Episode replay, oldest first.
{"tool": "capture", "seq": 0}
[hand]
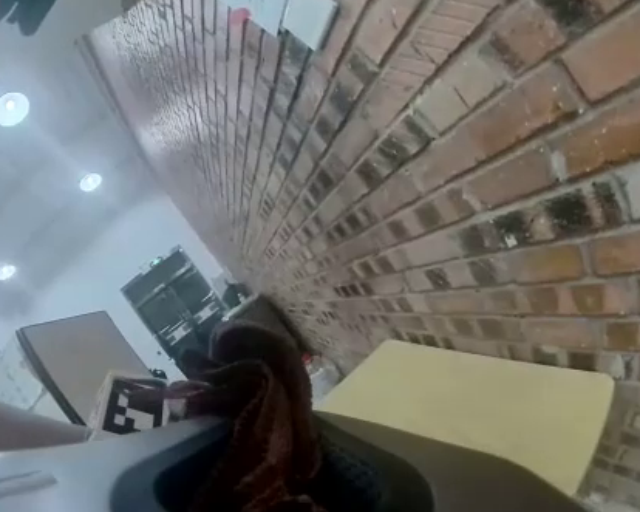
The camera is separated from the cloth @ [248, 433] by 0.2 ft.
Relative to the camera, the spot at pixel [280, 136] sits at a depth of 1.9 ft.
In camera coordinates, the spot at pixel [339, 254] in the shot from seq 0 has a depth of 2.3 ft.
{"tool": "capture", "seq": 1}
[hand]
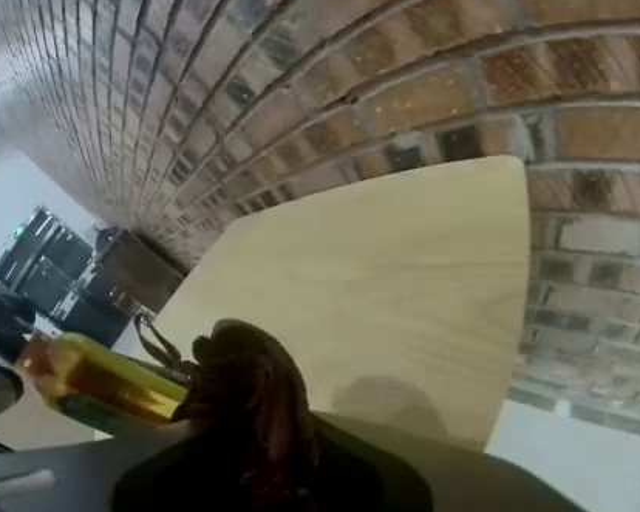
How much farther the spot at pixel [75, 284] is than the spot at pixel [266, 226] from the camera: 8.9 ft.
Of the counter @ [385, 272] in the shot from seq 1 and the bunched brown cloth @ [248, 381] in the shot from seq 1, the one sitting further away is the counter.
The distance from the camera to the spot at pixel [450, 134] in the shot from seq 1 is 0.8 ft.
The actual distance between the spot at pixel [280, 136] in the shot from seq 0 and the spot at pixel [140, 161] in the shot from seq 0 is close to 19.9 ft.
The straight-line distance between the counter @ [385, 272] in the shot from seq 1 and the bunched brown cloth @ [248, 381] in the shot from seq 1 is 0.5 ft.
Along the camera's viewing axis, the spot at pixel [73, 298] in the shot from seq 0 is 12.1 ft out.
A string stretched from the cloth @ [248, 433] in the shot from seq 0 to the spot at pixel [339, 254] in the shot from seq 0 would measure 2.1 ft.
